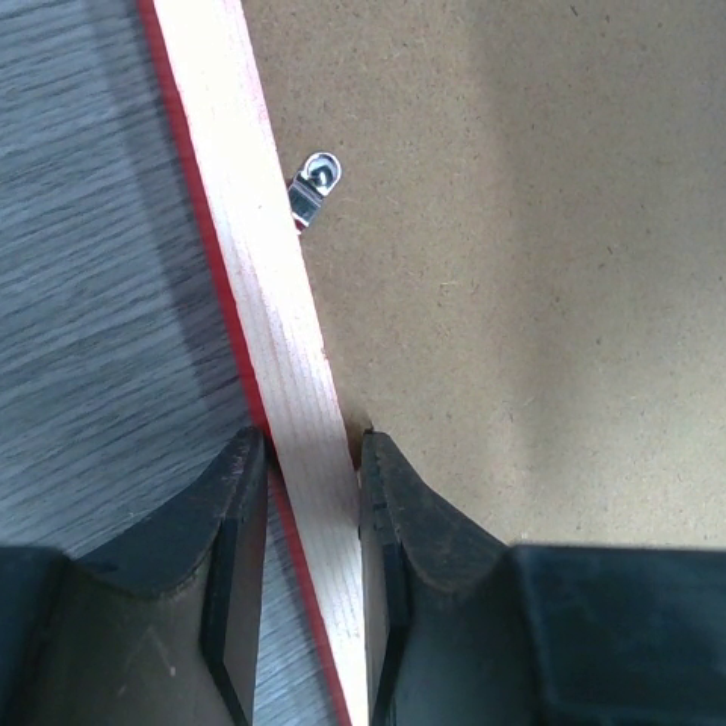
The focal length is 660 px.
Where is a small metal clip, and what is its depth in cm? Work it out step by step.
Pixel: (318, 174)
Opposite edges: (293, 214), (330, 155)
Apparent size = √((330 - 293)² + (214 - 155)²) = 70 px
Real size ≈ 1.5 cm
Depth = focal length × real size / apparent size = 660 × 1.5 / 70 = 14.1 cm
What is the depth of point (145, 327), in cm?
13.7
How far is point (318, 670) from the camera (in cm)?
16.3
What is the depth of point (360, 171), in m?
0.144
